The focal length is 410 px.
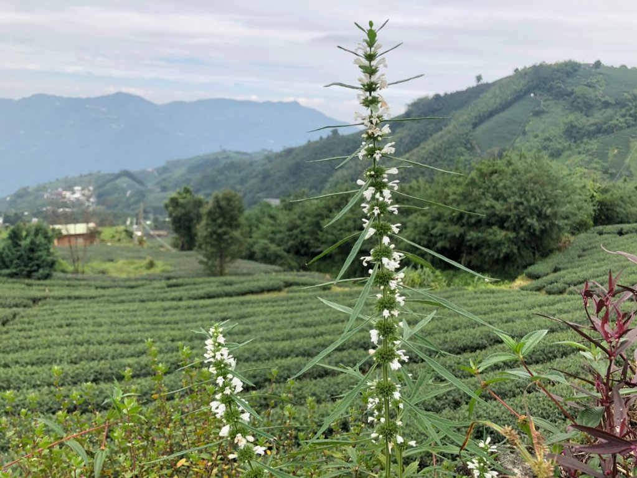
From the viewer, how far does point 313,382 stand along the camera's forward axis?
22.1 ft

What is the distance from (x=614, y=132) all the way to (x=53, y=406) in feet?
139

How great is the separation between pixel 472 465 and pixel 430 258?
21.7 m

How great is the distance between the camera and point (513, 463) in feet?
7.24

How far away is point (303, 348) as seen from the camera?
888 centimetres

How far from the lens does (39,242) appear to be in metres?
22.4

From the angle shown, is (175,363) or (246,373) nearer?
(246,373)

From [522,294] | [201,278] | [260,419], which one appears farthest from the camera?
[201,278]

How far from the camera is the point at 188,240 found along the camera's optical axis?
44980 millimetres

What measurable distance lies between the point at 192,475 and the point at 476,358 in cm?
531

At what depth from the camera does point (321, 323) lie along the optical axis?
11617mm

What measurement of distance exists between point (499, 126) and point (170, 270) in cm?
4721

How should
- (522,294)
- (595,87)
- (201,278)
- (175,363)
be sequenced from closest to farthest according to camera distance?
1. (175,363)
2. (522,294)
3. (201,278)
4. (595,87)

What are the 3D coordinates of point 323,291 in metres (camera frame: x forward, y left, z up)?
(17.53, -0.21, -2.27)

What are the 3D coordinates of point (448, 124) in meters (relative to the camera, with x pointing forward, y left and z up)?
(66.36, -20.98, 18.44)

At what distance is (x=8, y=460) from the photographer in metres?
3.66

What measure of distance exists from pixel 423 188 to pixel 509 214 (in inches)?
372

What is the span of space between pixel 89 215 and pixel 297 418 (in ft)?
133

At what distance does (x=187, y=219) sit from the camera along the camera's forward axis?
42.4 m

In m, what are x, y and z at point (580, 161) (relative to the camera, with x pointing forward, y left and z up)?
(34.01, -21.71, 6.41)

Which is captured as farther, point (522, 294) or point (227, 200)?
point (227, 200)

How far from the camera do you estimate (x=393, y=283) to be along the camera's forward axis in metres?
1.48

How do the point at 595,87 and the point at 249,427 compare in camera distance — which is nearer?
the point at 249,427
